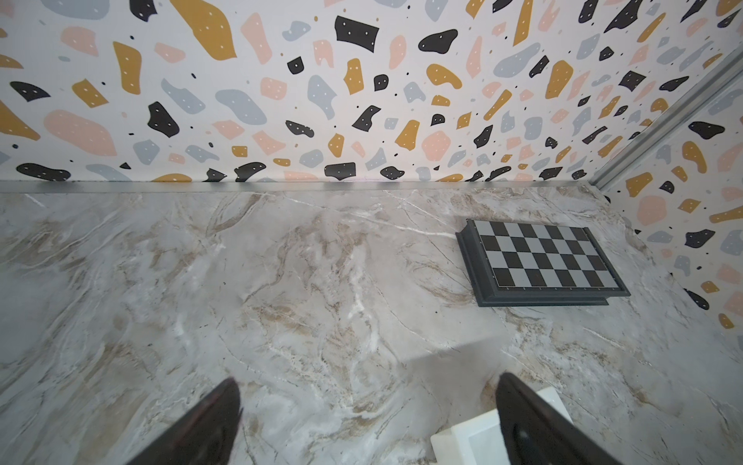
Measured from the fingertips, the black-and-grey checkerboard @ (x=538, y=255) is 40.7 cm away.
